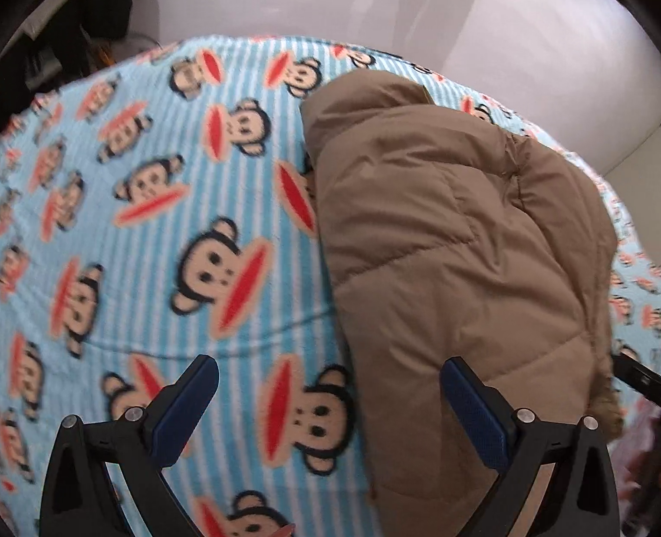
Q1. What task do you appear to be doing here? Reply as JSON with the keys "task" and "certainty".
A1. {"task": "handling or folding a brown puffy garment on patterned fabric", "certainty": "medium"}

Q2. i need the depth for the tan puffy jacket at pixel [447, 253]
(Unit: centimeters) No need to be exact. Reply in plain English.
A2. Approximately 12cm.

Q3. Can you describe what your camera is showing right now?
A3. A brown, puffy quilted item, which looks like a folded jacket, lies on blue striped fabric printed with cartoon monkeys. Two dark gripper fingers with blue pads reach in from the bottom of the view. A pale, plain surface is visible behind the fabric at the top.

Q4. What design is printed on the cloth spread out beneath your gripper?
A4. It has cartoon monkey faces with big red-and-tan shapes on a blue striped background.

